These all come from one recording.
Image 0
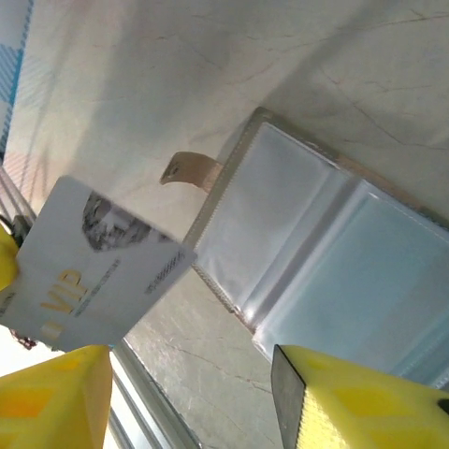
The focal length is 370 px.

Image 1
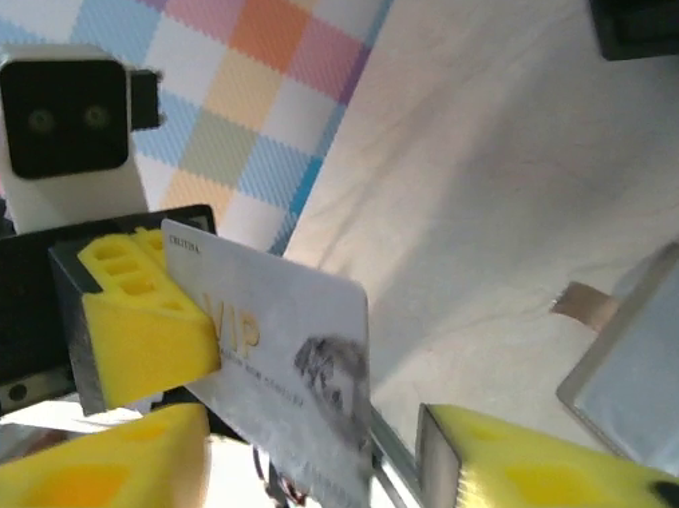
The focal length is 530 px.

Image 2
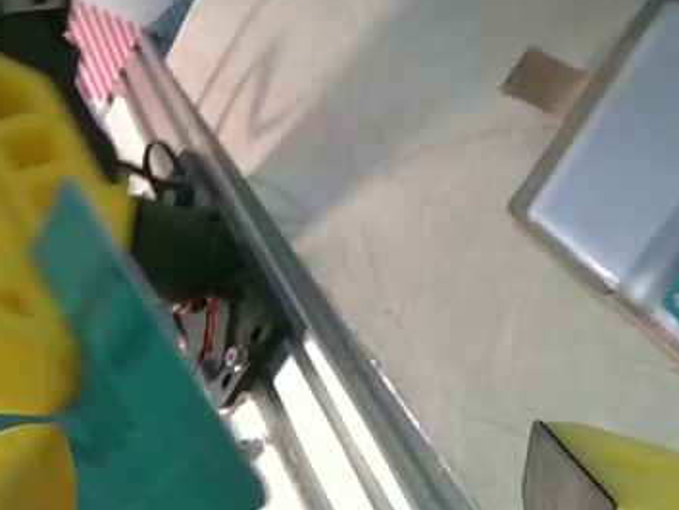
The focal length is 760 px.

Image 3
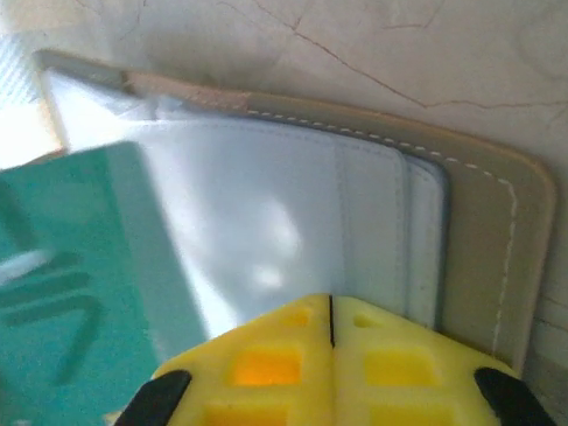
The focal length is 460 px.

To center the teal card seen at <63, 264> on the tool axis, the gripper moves 6 centimetres to the left and 0 centimetres up.
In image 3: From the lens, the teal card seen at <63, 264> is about 11 centimetres away.
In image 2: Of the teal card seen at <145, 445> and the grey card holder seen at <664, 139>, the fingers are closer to the teal card.
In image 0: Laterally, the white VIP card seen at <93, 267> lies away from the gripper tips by 4 centimetres to the left.
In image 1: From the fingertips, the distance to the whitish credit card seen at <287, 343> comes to 2 centimetres.
